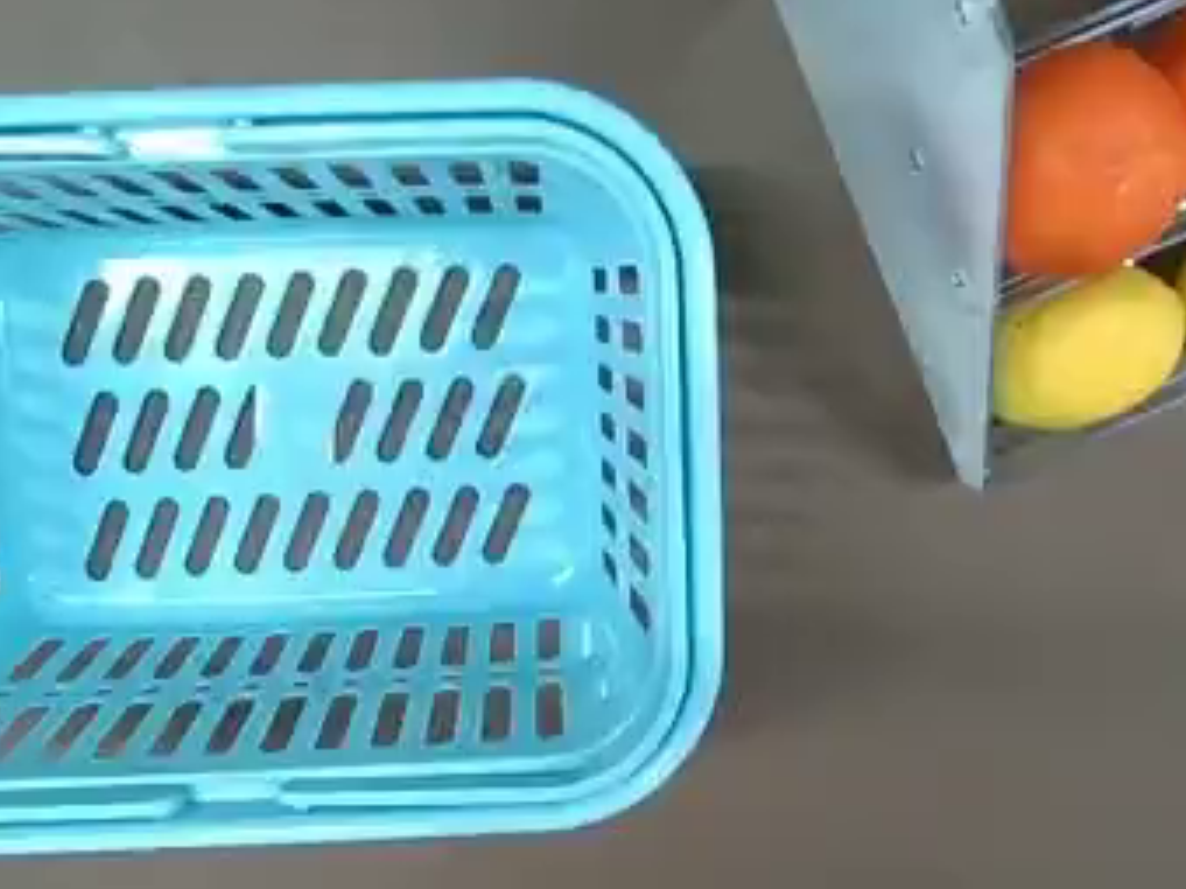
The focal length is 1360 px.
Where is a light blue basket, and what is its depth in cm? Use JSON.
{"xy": [704, 453], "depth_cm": 42.0}
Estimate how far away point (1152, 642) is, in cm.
62.7
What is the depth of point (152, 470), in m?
0.59
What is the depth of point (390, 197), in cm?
50.7
